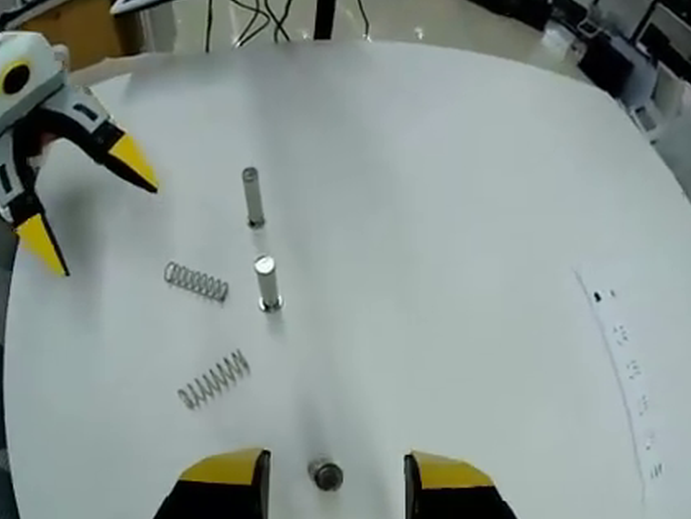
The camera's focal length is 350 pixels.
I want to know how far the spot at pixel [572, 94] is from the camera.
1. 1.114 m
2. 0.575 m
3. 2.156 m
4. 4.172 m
2.
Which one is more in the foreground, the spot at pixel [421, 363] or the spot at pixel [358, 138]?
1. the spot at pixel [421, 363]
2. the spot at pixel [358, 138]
1.
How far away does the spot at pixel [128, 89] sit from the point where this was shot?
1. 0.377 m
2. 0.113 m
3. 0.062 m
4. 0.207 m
1.
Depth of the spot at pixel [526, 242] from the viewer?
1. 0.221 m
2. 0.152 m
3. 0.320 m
3.
